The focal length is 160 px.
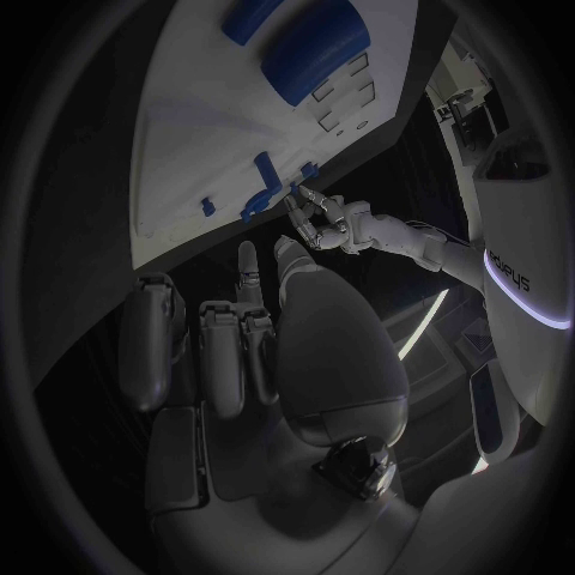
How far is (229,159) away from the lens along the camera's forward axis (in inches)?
5.13

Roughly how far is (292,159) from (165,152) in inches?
8.42

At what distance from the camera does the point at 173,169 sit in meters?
0.092

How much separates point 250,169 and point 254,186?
0.062 m

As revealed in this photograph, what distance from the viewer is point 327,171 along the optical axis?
45.1cm

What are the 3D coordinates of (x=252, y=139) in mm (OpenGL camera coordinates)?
(-29, 110, -123)

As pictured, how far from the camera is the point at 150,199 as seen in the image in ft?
0.322

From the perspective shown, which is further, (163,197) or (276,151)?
(276,151)

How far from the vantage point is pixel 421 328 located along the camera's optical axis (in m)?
0.904

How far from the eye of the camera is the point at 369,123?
0.714ft

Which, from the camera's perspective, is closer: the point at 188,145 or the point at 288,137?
the point at 188,145

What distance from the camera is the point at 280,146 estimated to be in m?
0.162

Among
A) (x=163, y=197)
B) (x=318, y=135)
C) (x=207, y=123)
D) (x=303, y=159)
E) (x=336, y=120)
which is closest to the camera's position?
(x=207, y=123)

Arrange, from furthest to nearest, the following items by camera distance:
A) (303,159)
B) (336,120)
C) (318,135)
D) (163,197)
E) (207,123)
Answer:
(303,159) > (318,135) > (336,120) > (163,197) > (207,123)

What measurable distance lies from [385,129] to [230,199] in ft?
1.394

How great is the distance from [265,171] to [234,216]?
0.638ft

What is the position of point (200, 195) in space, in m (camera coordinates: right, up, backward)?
(-0.091, 0.080, -0.151)

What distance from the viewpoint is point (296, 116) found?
0.140 m

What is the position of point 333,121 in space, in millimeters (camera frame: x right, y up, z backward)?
(59, 156, -145)

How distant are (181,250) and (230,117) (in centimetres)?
28.2

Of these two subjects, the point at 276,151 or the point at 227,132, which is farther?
the point at 276,151

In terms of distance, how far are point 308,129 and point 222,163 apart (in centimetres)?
12.8

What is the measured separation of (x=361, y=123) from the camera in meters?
0.202
